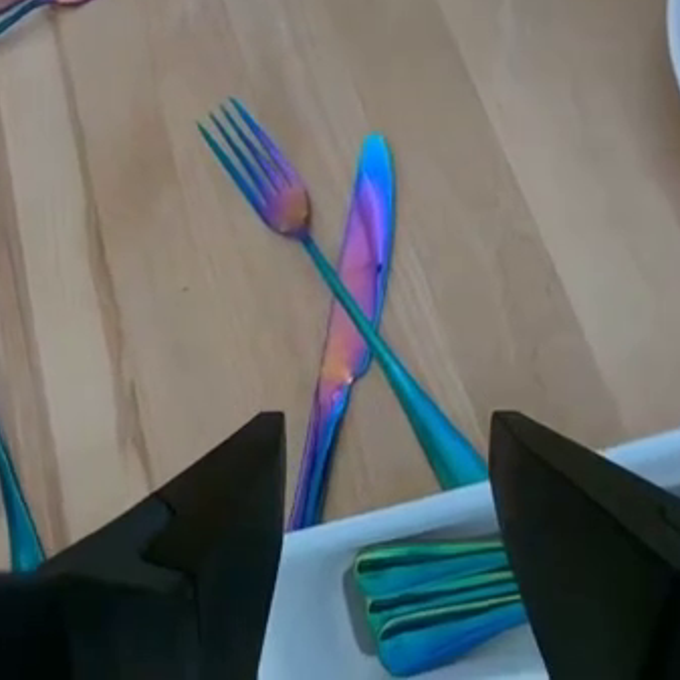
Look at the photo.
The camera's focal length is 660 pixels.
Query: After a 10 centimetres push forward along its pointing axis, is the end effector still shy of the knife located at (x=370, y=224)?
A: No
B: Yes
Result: B
